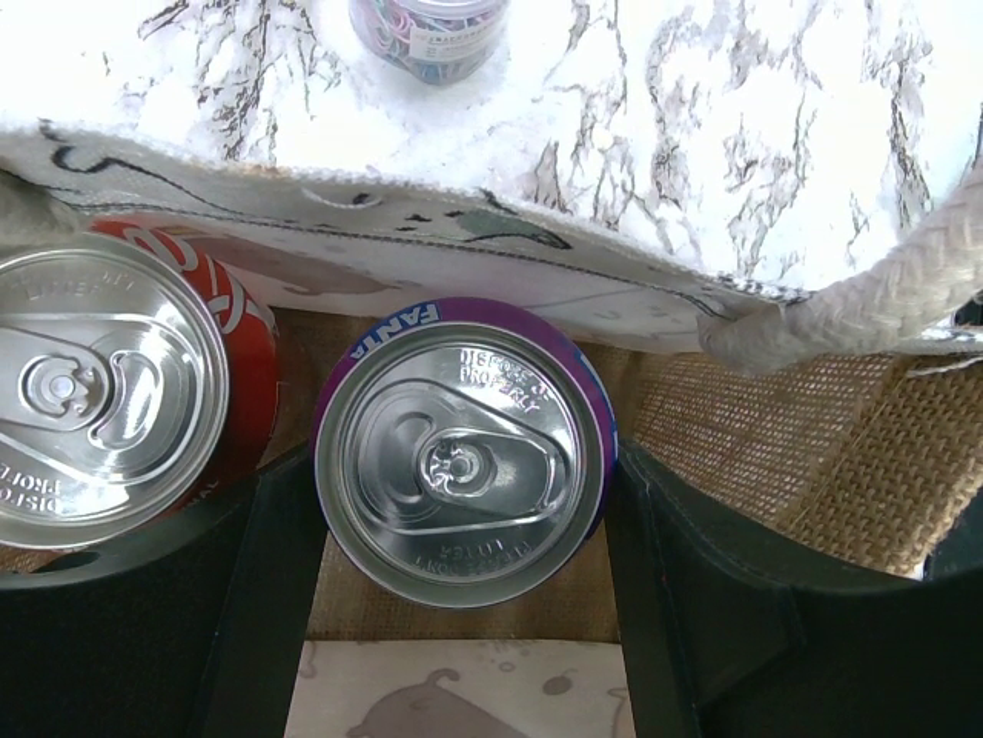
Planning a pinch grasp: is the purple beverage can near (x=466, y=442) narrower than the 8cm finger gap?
yep
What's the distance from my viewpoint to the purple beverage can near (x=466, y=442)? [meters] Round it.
I'd say 0.12m.
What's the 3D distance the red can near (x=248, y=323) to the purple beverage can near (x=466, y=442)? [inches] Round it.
Roughly 2in.
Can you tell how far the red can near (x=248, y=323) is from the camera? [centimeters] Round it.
It's about 12cm away.
